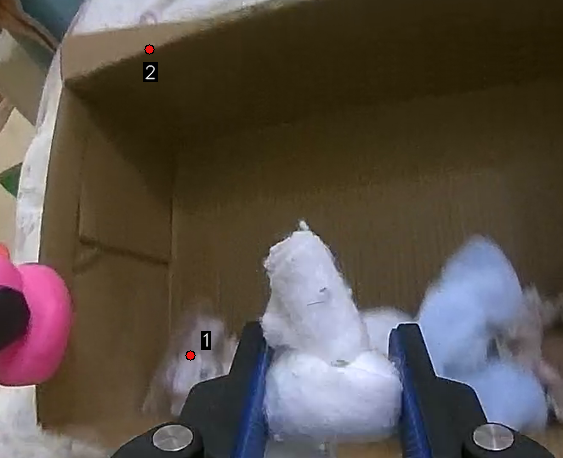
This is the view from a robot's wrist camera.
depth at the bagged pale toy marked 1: 27 centimeters
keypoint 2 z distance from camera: 24 centimeters
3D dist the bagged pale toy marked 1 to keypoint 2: 16 centimeters
